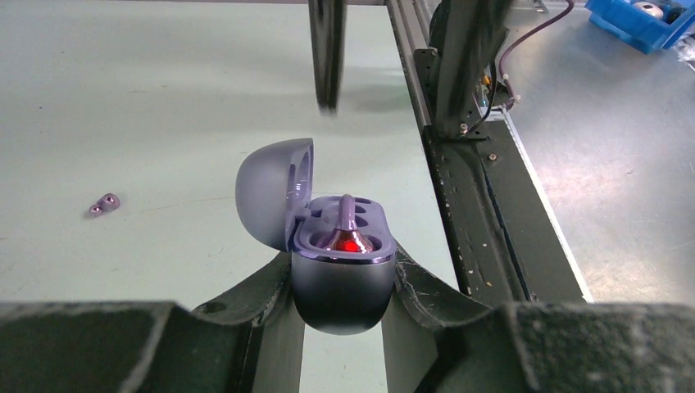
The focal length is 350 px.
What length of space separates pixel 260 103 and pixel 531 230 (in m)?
0.386

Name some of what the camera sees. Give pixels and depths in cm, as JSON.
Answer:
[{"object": "purple charging case", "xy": [328, 241], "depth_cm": 9.5}, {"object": "red light", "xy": [349, 244], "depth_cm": 9.4}]

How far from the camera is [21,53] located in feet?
1.706

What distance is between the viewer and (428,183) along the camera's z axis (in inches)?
17.13

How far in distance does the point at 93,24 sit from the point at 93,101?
0.636ft

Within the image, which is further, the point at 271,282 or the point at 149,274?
the point at 149,274

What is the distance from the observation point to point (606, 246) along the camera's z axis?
0.396 meters

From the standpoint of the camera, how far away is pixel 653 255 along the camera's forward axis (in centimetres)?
39.3

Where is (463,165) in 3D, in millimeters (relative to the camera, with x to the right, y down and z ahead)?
(145, -40, 451)

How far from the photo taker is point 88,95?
0.482 metres

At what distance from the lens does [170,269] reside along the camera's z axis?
35.2cm

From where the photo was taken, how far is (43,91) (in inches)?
18.90

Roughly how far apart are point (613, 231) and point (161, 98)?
60.2 cm

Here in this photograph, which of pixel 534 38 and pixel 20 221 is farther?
pixel 534 38

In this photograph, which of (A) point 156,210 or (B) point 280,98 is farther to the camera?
(B) point 280,98

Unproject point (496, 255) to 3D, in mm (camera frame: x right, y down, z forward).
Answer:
(159, 63, 382)

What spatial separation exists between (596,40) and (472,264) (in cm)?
55.4

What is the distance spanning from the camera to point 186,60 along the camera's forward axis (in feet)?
1.765
